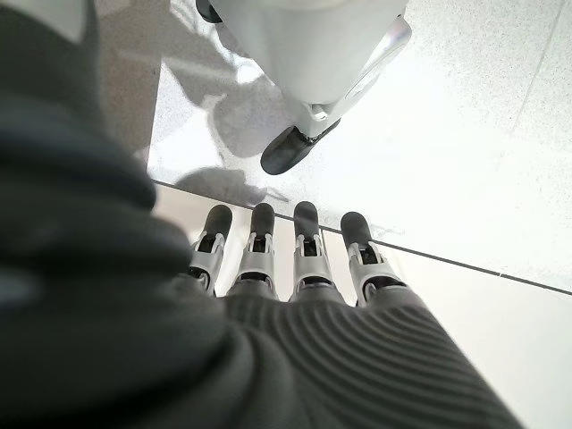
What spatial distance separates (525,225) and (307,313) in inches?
27.93

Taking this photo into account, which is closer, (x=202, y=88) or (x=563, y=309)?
(x=563, y=309)

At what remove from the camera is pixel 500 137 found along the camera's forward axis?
19.87 inches

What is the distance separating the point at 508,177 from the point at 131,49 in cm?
81.5

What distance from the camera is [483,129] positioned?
19.92 inches

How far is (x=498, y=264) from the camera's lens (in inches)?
22.28

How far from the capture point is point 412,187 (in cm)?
55.4

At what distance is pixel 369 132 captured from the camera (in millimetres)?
538

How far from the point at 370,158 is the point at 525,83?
0.298m

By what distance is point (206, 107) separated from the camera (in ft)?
1.847

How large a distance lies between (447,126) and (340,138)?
201 mm

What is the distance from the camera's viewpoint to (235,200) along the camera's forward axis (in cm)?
58.9

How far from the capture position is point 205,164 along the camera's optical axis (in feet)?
1.934

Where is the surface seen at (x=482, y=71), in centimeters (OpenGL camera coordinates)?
(40.3, 26.4, -48.1)

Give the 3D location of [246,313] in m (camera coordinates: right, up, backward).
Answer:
(-0.004, -0.026, -0.069)

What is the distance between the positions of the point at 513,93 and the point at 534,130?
85 mm

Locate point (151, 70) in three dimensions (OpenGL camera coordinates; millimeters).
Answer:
(-237, 308, -563)

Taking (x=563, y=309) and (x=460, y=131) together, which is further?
(x=460, y=131)

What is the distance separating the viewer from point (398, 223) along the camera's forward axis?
0.576 m

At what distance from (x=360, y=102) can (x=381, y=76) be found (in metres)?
0.056

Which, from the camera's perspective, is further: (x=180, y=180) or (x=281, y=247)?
(x=180, y=180)

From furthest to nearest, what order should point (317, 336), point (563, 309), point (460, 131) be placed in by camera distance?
point (460, 131), point (563, 309), point (317, 336)

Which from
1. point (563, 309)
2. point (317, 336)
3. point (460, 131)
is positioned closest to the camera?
point (317, 336)
